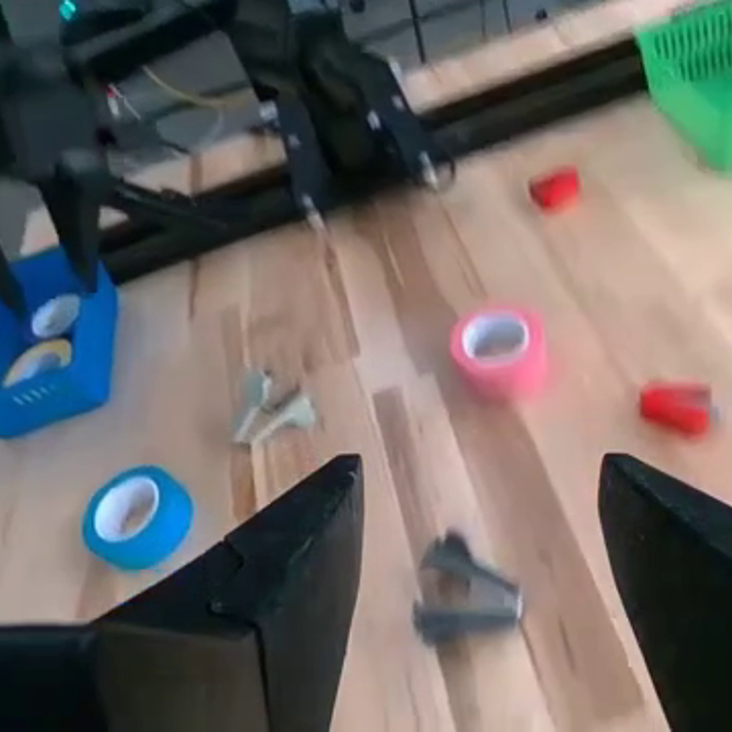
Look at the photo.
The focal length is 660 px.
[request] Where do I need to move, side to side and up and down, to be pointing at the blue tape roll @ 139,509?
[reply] 202 millimetres left, then 184 millimetres down.
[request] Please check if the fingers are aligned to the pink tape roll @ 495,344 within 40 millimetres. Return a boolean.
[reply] False
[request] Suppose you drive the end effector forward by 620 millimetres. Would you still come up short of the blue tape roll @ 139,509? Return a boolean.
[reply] False
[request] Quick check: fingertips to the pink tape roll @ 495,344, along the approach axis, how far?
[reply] 330 millimetres.
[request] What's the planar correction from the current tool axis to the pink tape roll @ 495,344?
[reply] 34 millimetres right, then 88 millimetres down.
